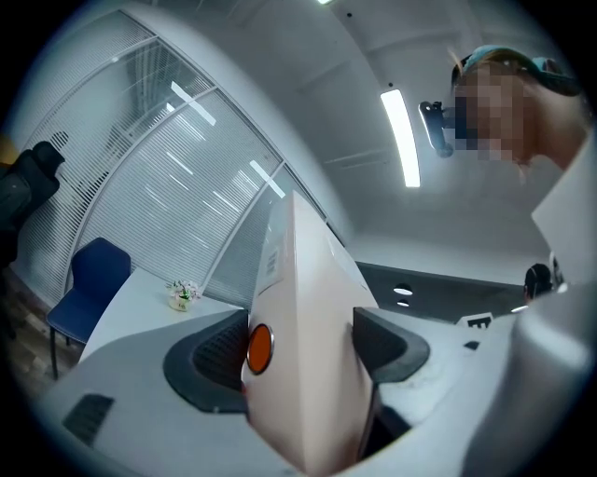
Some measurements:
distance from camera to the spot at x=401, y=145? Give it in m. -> 1.1
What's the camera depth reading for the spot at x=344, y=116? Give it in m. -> 1.7
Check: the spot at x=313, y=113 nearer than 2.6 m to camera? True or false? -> true
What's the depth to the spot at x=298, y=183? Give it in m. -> 1.7
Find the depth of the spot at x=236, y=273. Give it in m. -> 1.2
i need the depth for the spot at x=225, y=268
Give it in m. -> 1.2
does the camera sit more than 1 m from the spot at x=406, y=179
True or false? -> true
